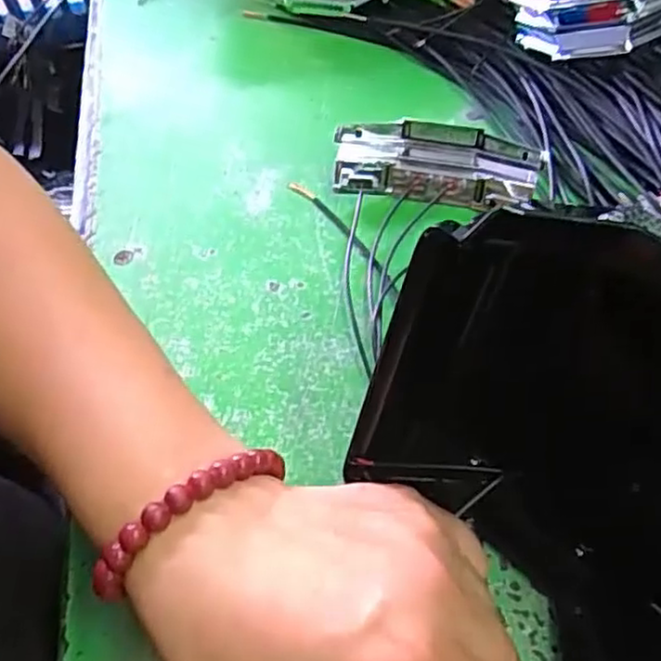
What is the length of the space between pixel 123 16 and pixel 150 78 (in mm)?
78

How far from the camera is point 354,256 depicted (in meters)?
0.329

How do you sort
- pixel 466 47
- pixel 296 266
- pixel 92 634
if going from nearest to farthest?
pixel 92 634, pixel 296 266, pixel 466 47

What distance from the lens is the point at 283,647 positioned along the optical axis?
17.5cm

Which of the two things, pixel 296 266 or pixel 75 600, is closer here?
pixel 75 600

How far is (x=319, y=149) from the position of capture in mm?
373

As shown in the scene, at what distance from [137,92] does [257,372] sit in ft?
0.745

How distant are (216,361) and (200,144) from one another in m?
0.151

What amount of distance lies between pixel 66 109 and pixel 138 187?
0.565 metres

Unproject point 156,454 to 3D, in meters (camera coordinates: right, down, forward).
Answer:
(-0.052, 0.037, 0.210)

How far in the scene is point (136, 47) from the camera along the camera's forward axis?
0.457 metres

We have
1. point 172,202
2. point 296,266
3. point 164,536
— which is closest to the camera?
point 164,536

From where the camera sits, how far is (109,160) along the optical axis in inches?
15.32

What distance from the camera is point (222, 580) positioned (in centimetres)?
18.6

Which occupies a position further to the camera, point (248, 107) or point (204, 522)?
point (248, 107)

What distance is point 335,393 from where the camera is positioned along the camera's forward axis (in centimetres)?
28.8

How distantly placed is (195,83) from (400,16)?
5.26 inches

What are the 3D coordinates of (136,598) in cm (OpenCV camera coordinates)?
(-5.3, 7.3, 19.4)

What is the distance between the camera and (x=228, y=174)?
37.4 cm

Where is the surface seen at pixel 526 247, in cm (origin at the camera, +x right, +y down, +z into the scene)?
(5.1, -2.1, 17.9)

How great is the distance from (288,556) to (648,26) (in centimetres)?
31.3

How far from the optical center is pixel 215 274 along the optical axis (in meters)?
0.331

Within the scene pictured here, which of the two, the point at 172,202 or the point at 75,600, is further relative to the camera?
the point at 172,202
